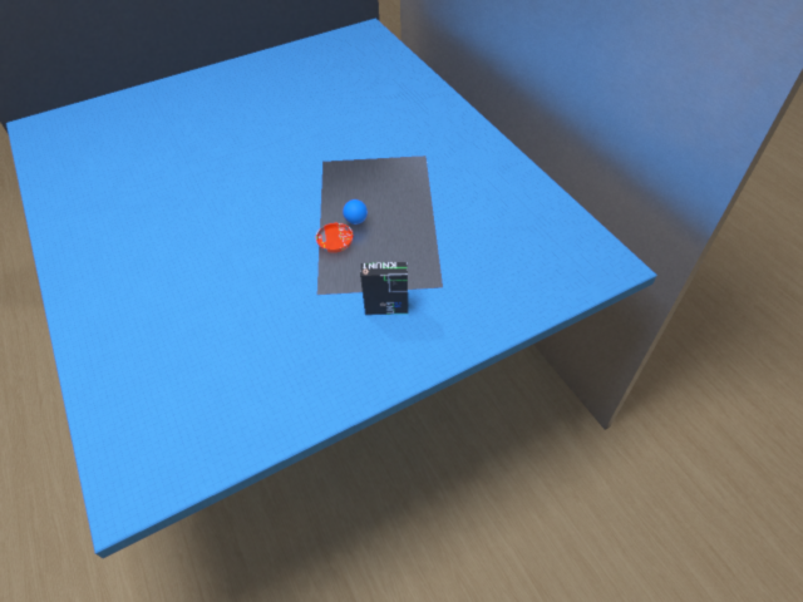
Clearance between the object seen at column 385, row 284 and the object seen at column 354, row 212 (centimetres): 19.0
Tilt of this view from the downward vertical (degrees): 38
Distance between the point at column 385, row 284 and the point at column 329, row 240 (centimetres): 23.1
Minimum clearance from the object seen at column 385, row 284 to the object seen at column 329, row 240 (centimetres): 13.4
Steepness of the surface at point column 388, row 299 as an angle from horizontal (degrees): 90
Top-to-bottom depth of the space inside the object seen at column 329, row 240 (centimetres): 1.0
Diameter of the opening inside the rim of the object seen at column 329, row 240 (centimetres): 6.9
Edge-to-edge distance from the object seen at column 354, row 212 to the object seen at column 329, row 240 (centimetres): 0.9
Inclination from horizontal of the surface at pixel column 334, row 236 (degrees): 0
